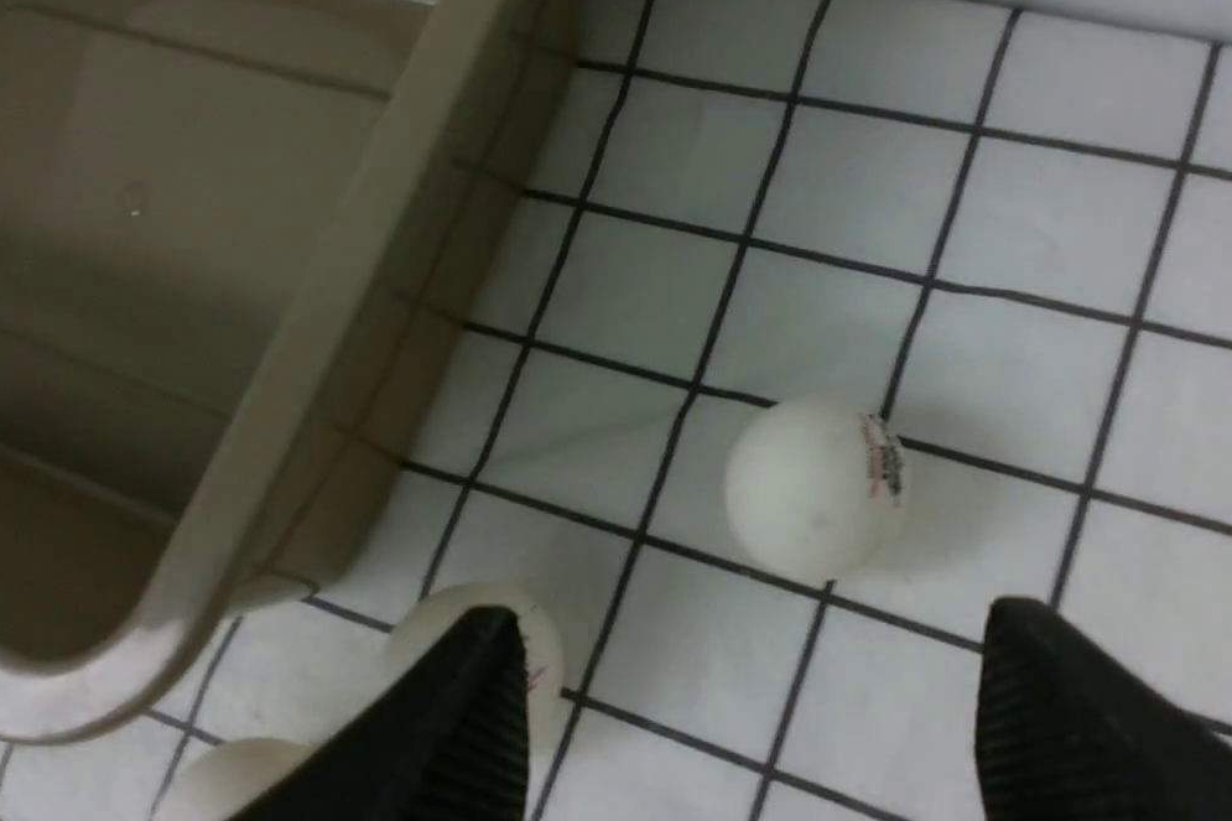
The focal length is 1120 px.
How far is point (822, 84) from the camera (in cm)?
29.0
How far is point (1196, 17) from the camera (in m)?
0.262
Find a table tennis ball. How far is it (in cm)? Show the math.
Pixel: (816, 466)
Opposite edges: (742, 543), (885, 430)
Apparent size = sqrt((885 - 742)^2 + (543 - 430)^2) = 182 px
Actual size: about 3.8 cm
Distance from the camera = focal length * actual size / apparent size = 1120 * 3.8 / 182 = 23.4 cm
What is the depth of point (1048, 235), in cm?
26.4
